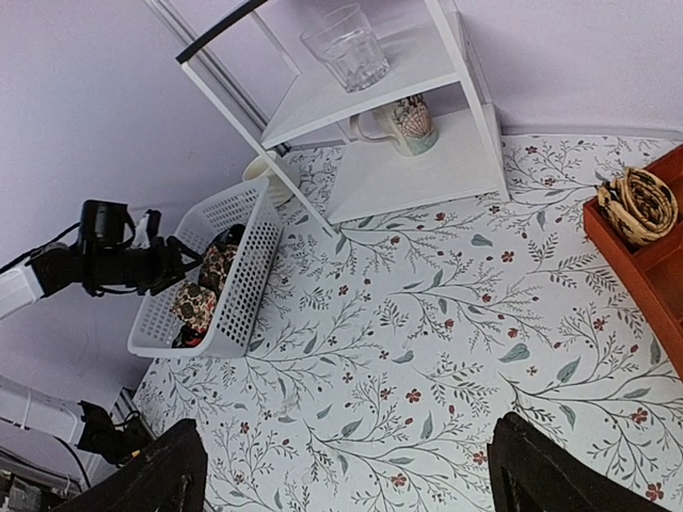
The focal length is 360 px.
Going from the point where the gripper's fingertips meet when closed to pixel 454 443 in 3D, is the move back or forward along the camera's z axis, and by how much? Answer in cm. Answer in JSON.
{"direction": "forward", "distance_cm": 23.2}

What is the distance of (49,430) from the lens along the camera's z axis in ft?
1.27

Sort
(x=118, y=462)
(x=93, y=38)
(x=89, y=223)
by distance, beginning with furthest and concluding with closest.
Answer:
1. (x=93, y=38)
2. (x=118, y=462)
3. (x=89, y=223)

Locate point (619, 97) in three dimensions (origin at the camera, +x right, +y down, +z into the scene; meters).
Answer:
(0.398, -0.225, 0.387)

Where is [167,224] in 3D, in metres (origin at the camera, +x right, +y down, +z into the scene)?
(-0.396, -0.064, 0.751)

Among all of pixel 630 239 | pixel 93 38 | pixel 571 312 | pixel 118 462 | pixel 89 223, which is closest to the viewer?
pixel 630 239

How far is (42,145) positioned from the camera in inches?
20.12

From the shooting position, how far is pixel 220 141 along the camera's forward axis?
0.83 meters

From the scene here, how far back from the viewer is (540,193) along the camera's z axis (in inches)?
17.27

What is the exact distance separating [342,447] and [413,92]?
408 mm

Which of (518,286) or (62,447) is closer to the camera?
(518,286)

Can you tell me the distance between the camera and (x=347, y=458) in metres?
0.37

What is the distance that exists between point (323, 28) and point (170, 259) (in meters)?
0.41

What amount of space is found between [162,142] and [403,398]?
707 mm

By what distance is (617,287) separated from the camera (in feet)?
1.03

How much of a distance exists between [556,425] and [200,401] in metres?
0.53

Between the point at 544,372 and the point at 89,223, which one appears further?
the point at 89,223

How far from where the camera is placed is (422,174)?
0.53 metres

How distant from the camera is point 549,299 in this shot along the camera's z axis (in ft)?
1.17

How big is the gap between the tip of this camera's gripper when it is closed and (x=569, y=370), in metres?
0.31

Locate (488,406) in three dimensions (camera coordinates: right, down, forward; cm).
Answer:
(14.7, 15.7, 32.9)

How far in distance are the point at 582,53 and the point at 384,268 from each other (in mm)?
422

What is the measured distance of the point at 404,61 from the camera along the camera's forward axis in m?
0.40

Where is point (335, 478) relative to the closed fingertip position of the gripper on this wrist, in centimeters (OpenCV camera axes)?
(-1.0, 20.6, 27.0)

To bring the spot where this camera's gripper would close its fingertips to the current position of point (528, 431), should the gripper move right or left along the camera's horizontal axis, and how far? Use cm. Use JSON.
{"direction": "right", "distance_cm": 4.6}

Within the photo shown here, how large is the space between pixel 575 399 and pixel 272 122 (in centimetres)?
51.0
